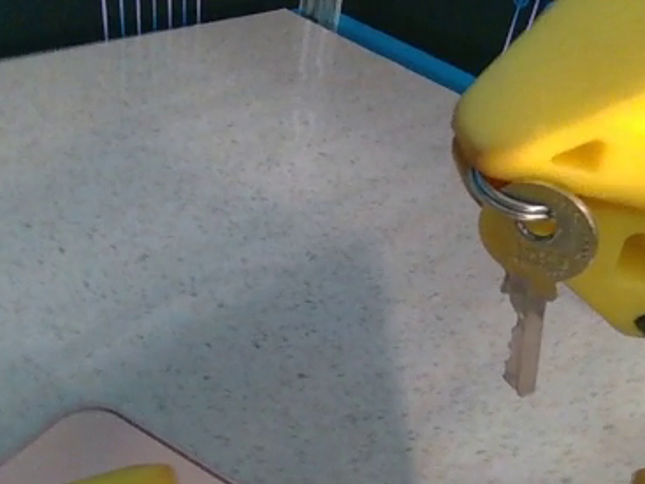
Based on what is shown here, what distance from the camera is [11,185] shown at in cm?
46.4

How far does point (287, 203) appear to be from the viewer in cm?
49.0

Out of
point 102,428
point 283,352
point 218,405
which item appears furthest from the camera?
point 283,352

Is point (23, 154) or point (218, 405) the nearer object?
point (218, 405)

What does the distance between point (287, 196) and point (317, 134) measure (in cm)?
9.9

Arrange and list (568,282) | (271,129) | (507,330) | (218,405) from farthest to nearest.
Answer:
1. (271,129)
2. (507,330)
3. (218,405)
4. (568,282)

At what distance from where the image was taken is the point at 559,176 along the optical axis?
8.4cm

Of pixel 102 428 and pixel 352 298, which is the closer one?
pixel 102 428

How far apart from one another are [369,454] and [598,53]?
0.277m

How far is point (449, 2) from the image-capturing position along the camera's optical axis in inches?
29.35

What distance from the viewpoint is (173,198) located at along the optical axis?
1.562 ft

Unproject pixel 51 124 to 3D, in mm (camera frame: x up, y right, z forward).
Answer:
(87, -200, 531)

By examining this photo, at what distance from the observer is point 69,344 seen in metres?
0.362

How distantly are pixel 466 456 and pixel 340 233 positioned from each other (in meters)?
0.187

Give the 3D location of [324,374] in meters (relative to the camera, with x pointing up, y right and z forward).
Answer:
(-0.070, 0.002, 0.366)

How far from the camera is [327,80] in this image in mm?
666

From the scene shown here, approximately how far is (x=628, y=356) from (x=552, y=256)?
360 mm

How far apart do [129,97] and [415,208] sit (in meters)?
0.257

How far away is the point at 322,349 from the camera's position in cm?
38.0

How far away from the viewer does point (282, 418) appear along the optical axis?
340 mm

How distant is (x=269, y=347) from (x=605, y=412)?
0.190 metres

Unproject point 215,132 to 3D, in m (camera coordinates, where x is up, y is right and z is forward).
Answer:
(0.086, -0.083, 0.554)

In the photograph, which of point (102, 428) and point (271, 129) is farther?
point (271, 129)
